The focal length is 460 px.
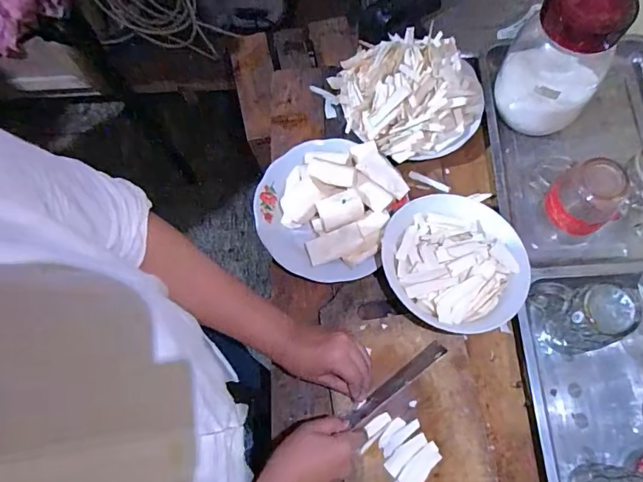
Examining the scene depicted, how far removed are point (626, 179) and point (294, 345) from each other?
1.443 feet

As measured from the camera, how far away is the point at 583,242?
61.9 cm

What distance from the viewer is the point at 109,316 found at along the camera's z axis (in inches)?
10.04

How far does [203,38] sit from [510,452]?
4.455ft

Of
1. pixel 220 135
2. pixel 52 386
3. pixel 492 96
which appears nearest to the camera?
pixel 52 386

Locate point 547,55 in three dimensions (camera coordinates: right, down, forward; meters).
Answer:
(0.327, -0.268, 0.640)

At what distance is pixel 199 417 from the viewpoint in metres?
0.296

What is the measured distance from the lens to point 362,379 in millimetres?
516

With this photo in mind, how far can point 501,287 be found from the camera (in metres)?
0.563

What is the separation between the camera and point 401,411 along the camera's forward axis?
0.555 m

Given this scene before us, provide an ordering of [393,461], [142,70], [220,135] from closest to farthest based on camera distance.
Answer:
[393,461], [142,70], [220,135]

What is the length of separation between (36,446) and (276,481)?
0.295 meters

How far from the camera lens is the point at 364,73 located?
0.668 m

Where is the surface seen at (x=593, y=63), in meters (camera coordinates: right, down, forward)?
(0.375, -0.244, 0.606)

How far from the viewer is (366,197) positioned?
61.5 cm

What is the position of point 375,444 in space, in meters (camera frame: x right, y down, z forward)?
(0.066, 0.245, 0.541)

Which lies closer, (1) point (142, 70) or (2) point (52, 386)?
(2) point (52, 386)

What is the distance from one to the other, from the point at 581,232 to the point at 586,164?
90mm

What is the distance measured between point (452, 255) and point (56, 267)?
42.2 centimetres

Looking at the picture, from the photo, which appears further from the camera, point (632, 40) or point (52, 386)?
point (632, 40)

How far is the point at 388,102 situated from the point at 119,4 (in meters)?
1.085

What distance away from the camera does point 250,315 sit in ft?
1.698

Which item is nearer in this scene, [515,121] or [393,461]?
[393,461]
